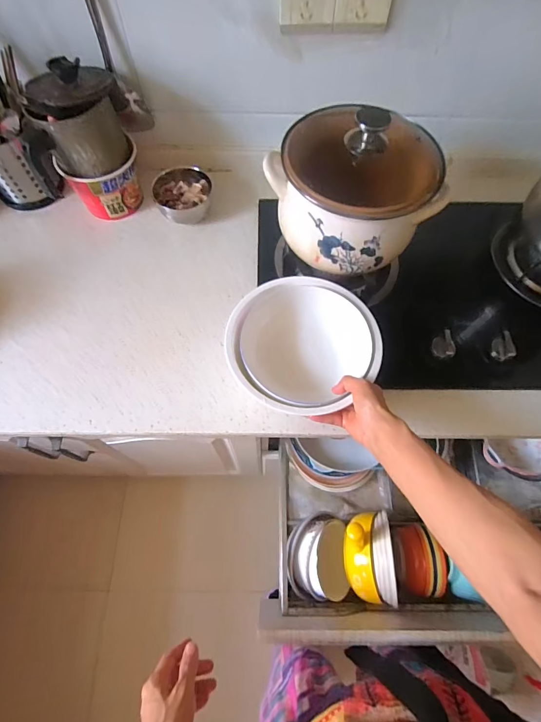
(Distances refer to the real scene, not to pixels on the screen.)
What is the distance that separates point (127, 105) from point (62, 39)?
0.12 m

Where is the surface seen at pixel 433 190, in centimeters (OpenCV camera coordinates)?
(22.0, -23.1, 51.6)

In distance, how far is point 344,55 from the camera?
26.33 inches

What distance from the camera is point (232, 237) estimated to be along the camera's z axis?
76.3 cm

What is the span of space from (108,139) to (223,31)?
261 millimetres

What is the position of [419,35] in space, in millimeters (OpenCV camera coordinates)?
(251, -549, 643)

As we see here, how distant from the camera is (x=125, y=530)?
4.191 feet

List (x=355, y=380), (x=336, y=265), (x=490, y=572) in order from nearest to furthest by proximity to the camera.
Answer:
1. (x=490, y=572)
2. (x=355, y=380)
3. (x=336, y=265)

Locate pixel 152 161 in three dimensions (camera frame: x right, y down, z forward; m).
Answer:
(-0.252, -0.427, 0.815)

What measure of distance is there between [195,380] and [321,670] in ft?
1.61

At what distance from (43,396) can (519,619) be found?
26.04 inches

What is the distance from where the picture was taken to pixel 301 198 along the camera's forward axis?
543mm

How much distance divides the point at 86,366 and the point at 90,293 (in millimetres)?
152

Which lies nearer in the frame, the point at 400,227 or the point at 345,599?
the point at 400,227

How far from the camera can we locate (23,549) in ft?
4.03

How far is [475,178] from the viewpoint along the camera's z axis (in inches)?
33.38

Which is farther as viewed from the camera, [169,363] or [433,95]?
[433,95]

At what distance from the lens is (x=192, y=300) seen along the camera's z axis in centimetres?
70.0

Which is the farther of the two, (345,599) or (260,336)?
(345,599)

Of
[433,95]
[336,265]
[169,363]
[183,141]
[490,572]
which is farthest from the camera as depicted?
[183,141]

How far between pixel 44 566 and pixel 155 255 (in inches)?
44.00

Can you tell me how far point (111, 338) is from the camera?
2.183 ft

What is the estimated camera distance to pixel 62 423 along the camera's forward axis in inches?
23.61
